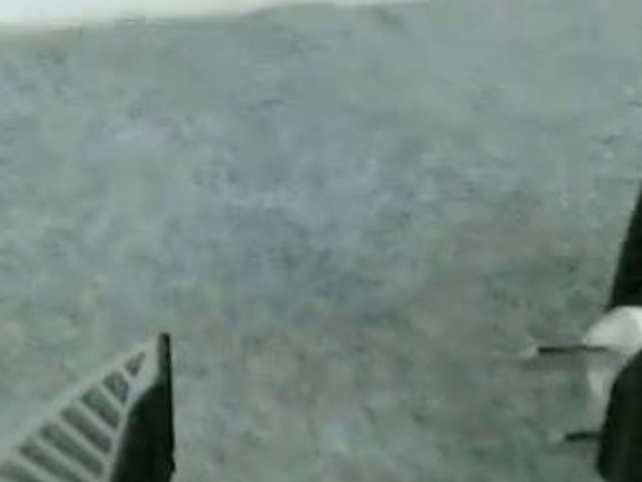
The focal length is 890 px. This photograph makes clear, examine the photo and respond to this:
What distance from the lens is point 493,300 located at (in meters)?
0.36

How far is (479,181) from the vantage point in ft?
1.37

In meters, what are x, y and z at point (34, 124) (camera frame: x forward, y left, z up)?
(0.396, 0.130, 0.053)

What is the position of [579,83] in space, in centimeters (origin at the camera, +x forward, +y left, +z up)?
(52.3, -15.0, 9.1)

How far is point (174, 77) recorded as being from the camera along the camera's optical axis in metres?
0.45

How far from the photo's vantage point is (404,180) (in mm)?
410

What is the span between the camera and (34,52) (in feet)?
1.46

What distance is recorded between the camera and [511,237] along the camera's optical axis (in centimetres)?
38.9

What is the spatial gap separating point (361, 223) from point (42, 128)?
0.15 m

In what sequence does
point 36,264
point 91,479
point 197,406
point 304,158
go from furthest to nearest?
point 304,158, point 36,264, point 197,406, point 91,479

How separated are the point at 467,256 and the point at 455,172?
64mm

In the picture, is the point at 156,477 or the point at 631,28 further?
the point at 631,28

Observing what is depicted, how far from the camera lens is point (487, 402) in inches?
12.27

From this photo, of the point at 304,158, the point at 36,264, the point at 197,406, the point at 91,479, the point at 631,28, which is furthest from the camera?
the point at 631,28

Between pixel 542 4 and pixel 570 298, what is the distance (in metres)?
0.31

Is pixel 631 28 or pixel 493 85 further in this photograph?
pixel 631 28

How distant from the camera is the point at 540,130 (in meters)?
0.47

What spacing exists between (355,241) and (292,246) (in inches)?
1.09

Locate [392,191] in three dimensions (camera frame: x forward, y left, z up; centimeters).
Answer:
(40.1, -3.2, 2.2)

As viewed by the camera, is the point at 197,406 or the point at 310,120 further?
the point at 310,120

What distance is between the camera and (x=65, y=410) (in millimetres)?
108

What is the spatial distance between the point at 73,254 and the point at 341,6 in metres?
0.28

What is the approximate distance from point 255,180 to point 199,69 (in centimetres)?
10.1
